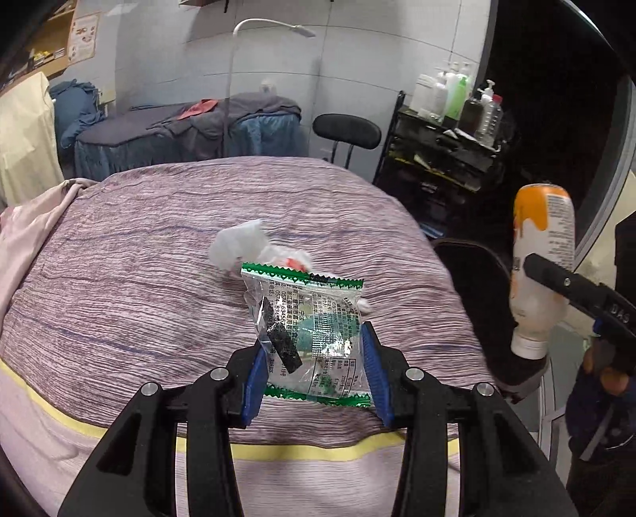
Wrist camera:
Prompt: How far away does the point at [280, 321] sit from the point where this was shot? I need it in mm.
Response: 107mm

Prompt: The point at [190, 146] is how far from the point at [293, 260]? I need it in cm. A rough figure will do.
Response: 67cm

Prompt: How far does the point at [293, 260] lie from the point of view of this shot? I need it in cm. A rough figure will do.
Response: 23cm

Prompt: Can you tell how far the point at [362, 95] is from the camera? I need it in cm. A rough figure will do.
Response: 95cm

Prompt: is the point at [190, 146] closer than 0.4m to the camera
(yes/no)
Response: no

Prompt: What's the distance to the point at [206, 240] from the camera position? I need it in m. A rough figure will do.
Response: 0.26m

